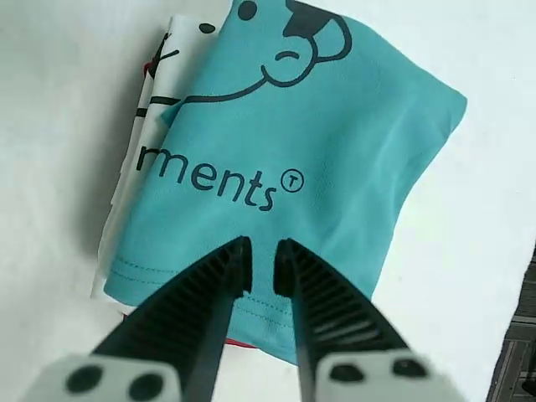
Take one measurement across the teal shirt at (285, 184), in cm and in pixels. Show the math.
Physical size ≈ 12.4 cm
Endpoints: (170, 126), (390, 238)
Size in the image = √((390 − 170)² + (238 − 126)²) = 247 px
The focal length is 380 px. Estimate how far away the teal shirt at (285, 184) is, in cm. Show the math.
Distance = focal length × physical size / size in the image = 380 × 12.4 / 247 = 19.1 cm
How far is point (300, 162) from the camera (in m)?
0.188
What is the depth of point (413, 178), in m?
0.200
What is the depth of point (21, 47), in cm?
20.5
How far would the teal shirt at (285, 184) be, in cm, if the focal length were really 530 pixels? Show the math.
Distance = focal length × physical size / size in the image = 530 × 12.4 / 247 = 26.6 cm
